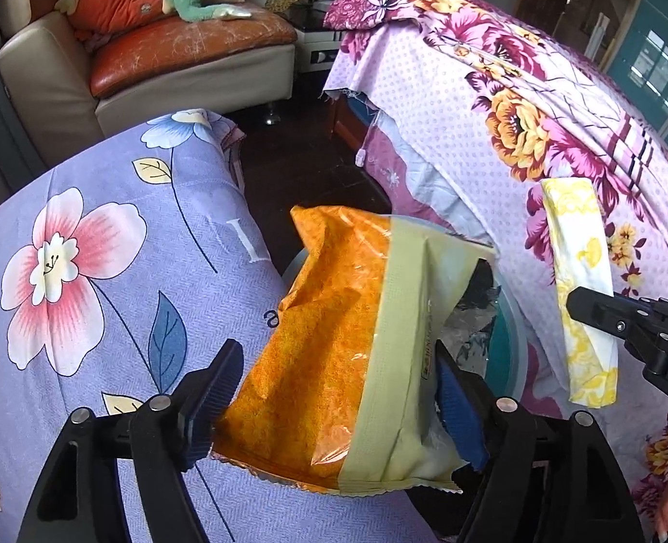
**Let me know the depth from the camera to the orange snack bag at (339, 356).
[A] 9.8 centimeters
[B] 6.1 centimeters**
A

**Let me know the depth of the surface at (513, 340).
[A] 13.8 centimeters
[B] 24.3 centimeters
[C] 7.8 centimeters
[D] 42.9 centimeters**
B

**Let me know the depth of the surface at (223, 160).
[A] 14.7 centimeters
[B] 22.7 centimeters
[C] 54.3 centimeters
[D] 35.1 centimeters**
B

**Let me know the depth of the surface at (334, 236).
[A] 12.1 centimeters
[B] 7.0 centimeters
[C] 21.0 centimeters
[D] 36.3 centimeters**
A

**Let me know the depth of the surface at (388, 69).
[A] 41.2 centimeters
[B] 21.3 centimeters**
A

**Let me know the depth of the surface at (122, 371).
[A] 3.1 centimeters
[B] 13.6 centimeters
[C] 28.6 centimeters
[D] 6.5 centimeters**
B

